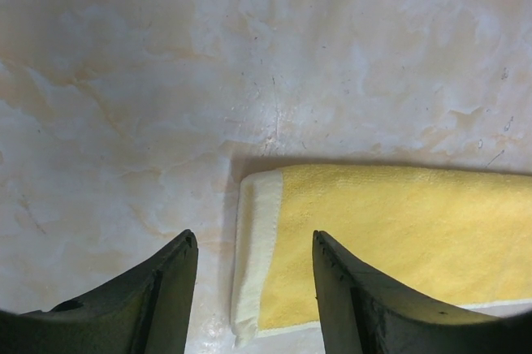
Q1. how far till the fingertips are even with the towel located at [477, 235]
Answer in inches.
A1. 2.7 in in the pointing direction.

Q2. left or right for the towel located at [477, 235]
A2. The answer is right.

